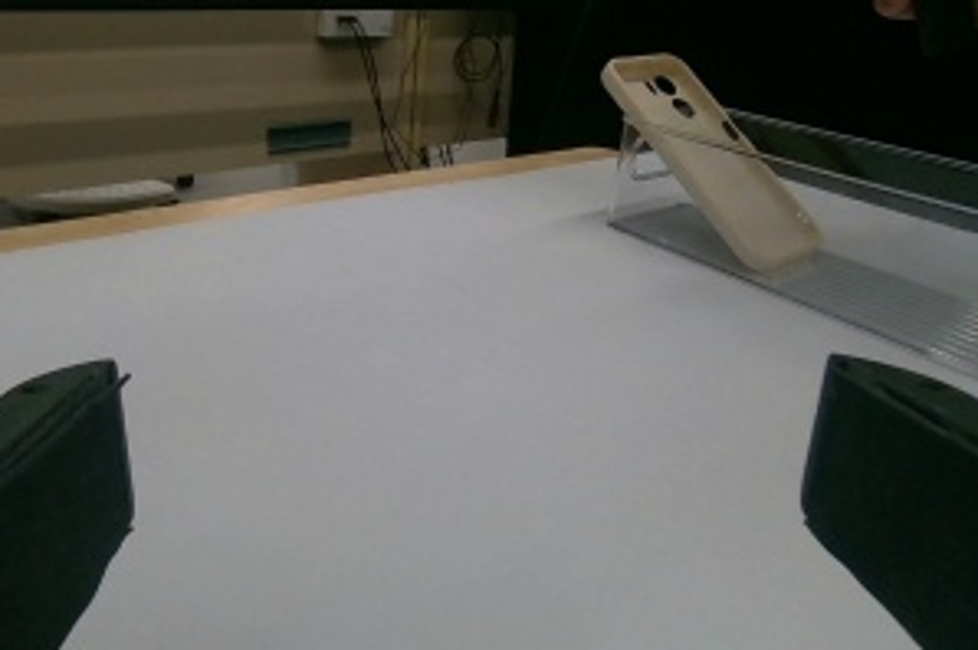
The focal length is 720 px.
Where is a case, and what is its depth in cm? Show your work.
Pixel: (713, 162)
Edges: (625, 58), (795, 262)
Size in pixels = √((795 − 625)² + (262 − 58)²) = 266 px
Real size ≈ 17.4 cm
Depth = focal length × real size / size in pixels = 720 × 17.4 / 266 = 47.1 cm
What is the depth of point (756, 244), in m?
0.428
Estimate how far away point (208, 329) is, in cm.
33.5
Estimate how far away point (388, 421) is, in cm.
27.9
